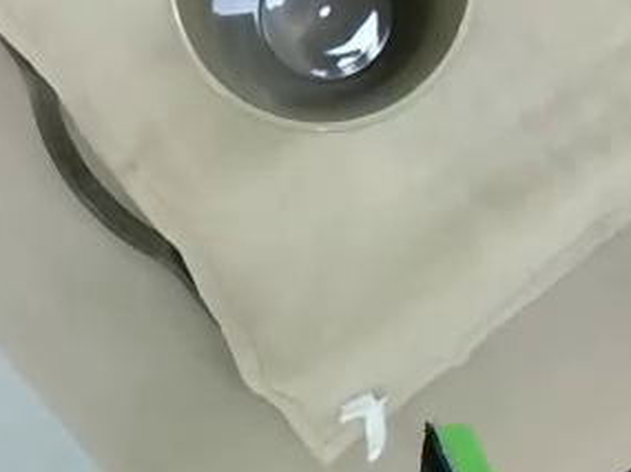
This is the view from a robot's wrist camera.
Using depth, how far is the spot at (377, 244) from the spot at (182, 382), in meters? Approximately 0.127 meters.
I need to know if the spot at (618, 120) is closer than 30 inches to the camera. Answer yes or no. Yes.
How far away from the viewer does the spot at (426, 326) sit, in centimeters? Approximately 40.0 centimeters.
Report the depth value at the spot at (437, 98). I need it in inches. Approximately 15.0 inches.
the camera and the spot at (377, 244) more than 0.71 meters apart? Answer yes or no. No.
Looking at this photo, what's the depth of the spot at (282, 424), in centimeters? Approximately 42.3 centimeters.
